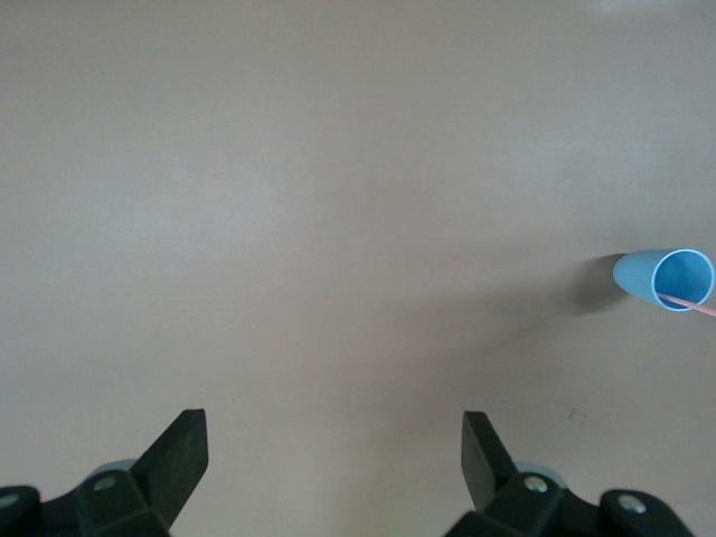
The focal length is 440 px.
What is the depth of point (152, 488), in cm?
11.5
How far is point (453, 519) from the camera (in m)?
0.675
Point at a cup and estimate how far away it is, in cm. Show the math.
Position in the image: (665, 280)
Edges: (663, 250), (663, 308)
Size in the image = 308 - 250 = 58 px
Physical size ≈ 7.3 cm
Distance from the camera = focal length · physical size / size in the image = 440 · 7.3 / 58 = 55.4 cm
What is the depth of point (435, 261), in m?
0.631
